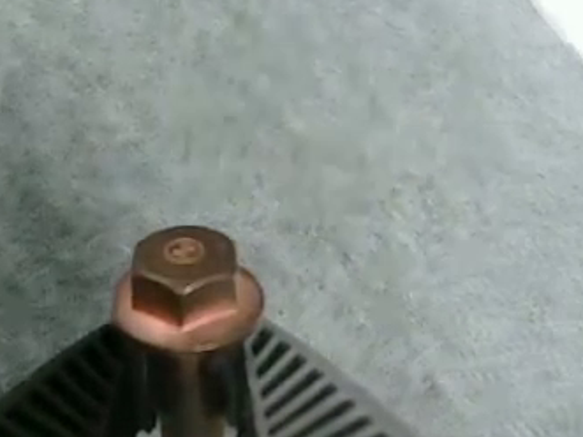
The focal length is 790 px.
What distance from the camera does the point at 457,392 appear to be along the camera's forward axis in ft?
0.93

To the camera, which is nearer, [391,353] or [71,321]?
[71,321]

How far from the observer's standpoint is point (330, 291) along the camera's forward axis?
0.28 meters

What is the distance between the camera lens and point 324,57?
0.37 meters

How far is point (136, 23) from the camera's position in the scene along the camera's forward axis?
0.32 meters

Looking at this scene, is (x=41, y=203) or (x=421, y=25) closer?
(x=41, y=203)

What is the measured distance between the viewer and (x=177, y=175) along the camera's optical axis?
280mm

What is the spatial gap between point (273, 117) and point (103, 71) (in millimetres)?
73

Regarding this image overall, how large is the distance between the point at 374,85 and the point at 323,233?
0.10 metres

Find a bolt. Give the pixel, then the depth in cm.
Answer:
[189,295], 10.7 cm

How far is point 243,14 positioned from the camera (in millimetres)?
359

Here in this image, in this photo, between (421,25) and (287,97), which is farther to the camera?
(421,25)

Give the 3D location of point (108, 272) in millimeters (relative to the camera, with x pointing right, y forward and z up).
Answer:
(-57, 241, -17)

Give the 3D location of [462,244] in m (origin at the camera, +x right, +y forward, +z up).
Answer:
(0.069, 0.337, -0.010)

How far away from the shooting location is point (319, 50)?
1.216ft

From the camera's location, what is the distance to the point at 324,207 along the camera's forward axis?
30.9 centimetres

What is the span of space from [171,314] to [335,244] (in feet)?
0.64

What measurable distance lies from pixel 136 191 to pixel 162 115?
0.04m
